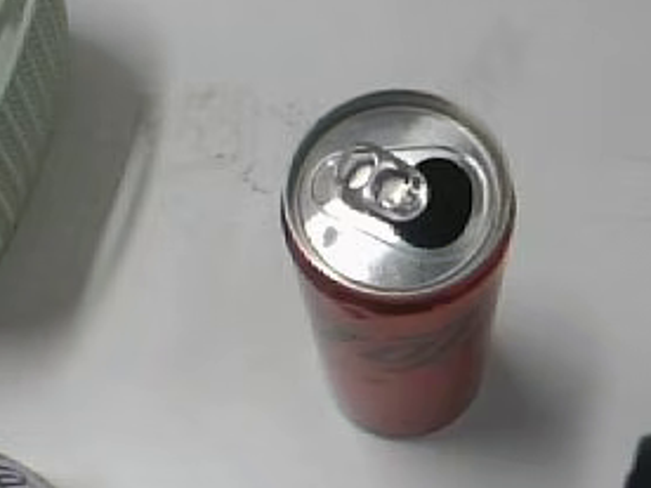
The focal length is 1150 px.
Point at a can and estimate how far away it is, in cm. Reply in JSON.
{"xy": [399, 206], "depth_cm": 26.9}
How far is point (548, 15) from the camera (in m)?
0.45
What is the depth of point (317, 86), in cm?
44.1
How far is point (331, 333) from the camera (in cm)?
30.3
